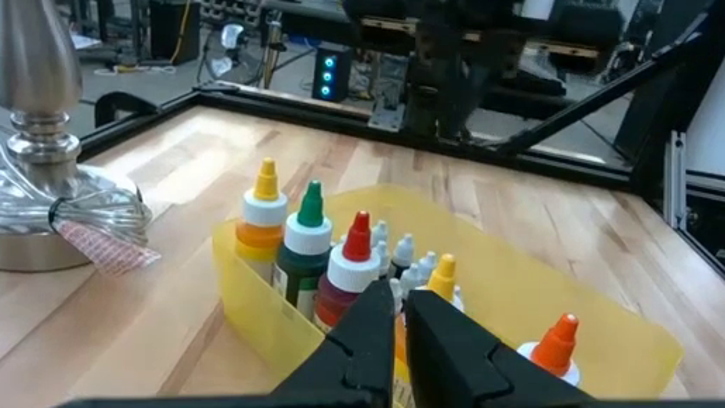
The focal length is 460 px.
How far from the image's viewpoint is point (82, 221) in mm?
353

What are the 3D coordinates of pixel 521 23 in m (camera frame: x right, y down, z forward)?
(0.106, -0.121, 0.309)

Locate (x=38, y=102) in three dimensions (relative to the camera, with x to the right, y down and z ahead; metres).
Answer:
(-0.256, -0.080, 0.360)

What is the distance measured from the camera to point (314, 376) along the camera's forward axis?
61 mm

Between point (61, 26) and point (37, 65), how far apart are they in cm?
3.7

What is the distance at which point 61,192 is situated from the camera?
388 millimetres

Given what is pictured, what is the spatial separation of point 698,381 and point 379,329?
43.3 centimetres

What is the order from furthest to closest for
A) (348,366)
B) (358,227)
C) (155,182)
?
(155,182) → (358,227) → (348,366)

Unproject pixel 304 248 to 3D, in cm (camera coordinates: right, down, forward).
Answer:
(-3.5, 2.7, 27.6)

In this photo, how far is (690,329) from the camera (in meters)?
0.453

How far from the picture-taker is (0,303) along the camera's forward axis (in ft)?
1.127

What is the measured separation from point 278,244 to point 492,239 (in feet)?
0.560

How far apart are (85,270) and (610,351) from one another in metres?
0.428

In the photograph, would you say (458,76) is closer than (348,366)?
No

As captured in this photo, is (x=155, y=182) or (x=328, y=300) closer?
(x=328, y=300)

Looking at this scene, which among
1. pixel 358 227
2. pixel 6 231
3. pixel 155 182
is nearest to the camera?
pixel 358 227

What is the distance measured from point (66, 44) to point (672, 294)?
2.120ft

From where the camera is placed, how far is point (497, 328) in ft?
1.239

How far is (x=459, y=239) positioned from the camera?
391 millimetres

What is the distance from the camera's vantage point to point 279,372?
12.15 inches

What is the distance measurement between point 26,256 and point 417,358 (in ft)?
1.360

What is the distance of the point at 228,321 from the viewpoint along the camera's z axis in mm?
364

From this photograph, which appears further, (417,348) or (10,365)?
(10,365)
